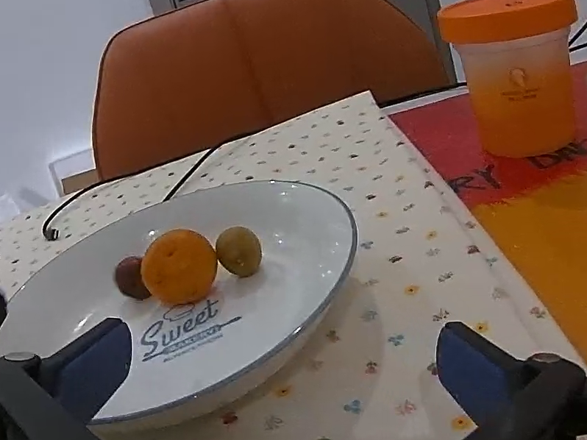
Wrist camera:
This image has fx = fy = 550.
The camera sees the plate at a depth of 10 inches.
Going straight from the small fruit at [177, 272] to the plate at [201, 355] covers 2 inches.
From where the picture was taken, the small fruit at [177, 272] is about 12 inches away.
